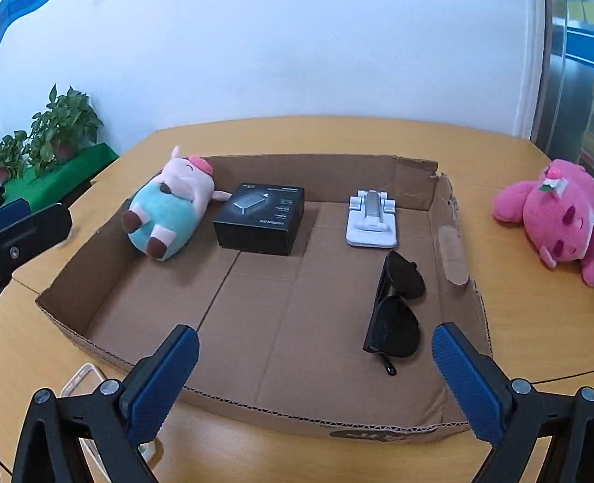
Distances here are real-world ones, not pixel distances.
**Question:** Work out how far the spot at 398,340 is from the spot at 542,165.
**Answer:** The vector from the spot at 398,340 to the spot at 542,165 has a length of 70.1 cm.

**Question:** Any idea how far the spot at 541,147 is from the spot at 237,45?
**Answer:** The Euclidean distance from the spot at 541,147 to the spot at 237,45 measures 105.1 cm.

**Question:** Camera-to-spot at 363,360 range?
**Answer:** Seen from the camera, the spot at 363,360 lies at a depth of 24.3 cm.

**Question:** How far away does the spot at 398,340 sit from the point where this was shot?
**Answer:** The camera is separated from the spot at 398,340 by 23.2 cm.

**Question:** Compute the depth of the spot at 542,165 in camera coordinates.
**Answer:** The range from the camera to the spot at 542,165 is 52.8 cm.

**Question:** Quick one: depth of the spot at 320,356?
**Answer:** Measured from the camera, the spot at 320,356 is 25.2 cm away.

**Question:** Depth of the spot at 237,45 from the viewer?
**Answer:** From where the picture was taken, the spot at 237,45 is about 72.7 cm away.

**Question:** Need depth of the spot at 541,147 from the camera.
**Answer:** The z-distance from the camera to the spot at 541,147 is 64.3 cm.

